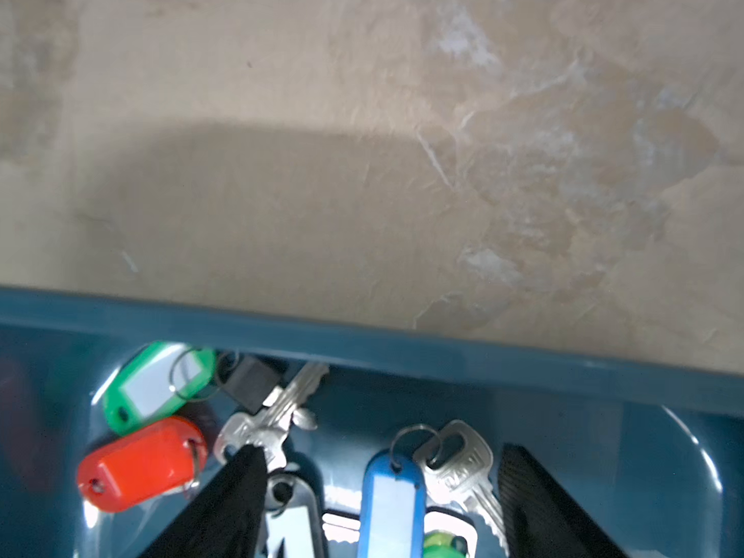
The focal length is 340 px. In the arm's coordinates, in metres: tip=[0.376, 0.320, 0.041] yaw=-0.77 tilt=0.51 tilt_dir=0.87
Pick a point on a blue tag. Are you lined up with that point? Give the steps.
Blue tag: pixel (392, 502)
Going straight down, the gripper lands at: (386, 432)
Error right in the picture ≈ 0.003 m
Error up in the picture ≈ -0.021 m
Picture right, in the arm's axes = (cos(yaw), sin(yaw)) = (cos(-0.77), sin(-0.77)) = (0.718, -0.696)
Picture up, in the arm's axes = (-sin(yaw), cos(yaw)) = (0.696, 0.718)
Move = error right × picture right + error up × picture up = 0.003 × (0.718, -0.696) + (-0.021) × (0.696, 0.718) = (-0.012, -0.017) m
Target = tip + move = (0.376, 0.320) + (-0.012, -0.017) = (0.364, 0.303) m
Length of the move = √((-0.012)² + (-0.017)²) = 0.021 m
Lined up (within 0.02 m)? 0.021 ≥ 0.02, so no
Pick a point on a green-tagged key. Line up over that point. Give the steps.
Green-tagged key: pixel (140, 398)
Going straight down, the gripper lands at: (386, 432)
Error right in the picture ≈ -0.085 m
Error up in the picture ≈ 0.011 m
Picture right, in the arm's axes = (cos(yaw), sin(yaw)) = (cos(-0.77), sin(-0.77)) = (0.718, -0.696)
Picture up, in the arm's axes = (-sin(yaw), cos(yaw)) = (0.696, 0.718)
Move = error right × picture right + error up × picture up = -0.085 × (0.718, -0.696) + 0.011 × (0.696, 0.718) = (-0.053, 0.067) m
Target = tip + move = (0.376, 0.320) + (-0.053, 0.067) = (0.323, 0.387) m
Length of the move = √((-0.053)² + 0.067²) = 0.085 m
Lined up to begin with (within 0.02 m)? 0.085 ≥ 0.02, so no
